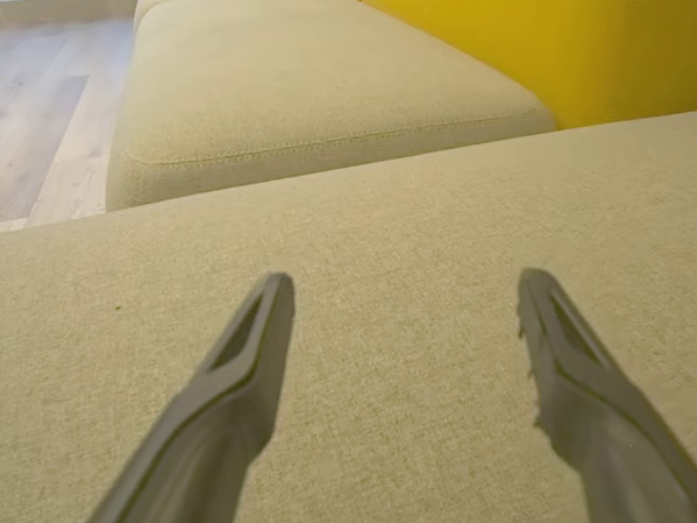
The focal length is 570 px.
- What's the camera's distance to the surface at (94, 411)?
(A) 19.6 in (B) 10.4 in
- (B)
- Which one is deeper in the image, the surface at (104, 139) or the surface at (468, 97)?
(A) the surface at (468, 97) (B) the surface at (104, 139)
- (B)
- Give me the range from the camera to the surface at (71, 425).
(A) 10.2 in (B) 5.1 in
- (A)
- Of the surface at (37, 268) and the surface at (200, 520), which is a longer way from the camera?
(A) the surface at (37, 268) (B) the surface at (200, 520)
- (A)
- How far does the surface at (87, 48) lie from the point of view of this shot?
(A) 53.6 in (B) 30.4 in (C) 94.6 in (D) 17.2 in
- (C)
